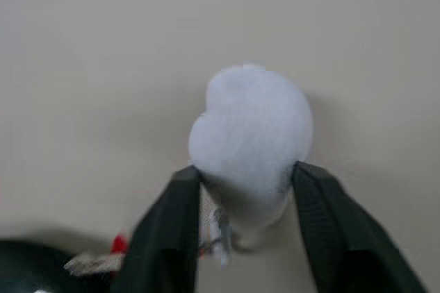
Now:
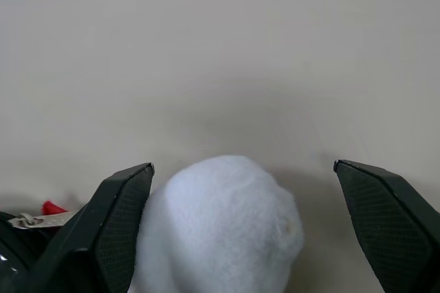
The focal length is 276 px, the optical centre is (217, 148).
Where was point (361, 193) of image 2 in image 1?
on the gripper
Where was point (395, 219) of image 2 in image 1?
on the gripper
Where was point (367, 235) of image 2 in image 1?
on the gripper
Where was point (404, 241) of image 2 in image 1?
on the gripper
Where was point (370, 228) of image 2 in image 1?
on the gripper
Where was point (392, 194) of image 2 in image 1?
on the gripper
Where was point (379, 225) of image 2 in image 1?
on the gripper
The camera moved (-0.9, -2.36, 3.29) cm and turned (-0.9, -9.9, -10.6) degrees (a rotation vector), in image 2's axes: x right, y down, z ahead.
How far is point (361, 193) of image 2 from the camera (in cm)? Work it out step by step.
Match in image 1: it moves with the camera, so can't triangulate
Depth by eye ≈ 8.4 cm
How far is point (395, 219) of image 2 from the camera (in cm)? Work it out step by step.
Match in image 1: it moves with the camera, so can't triangulate
Depth by eye ≈ 6.9 cm
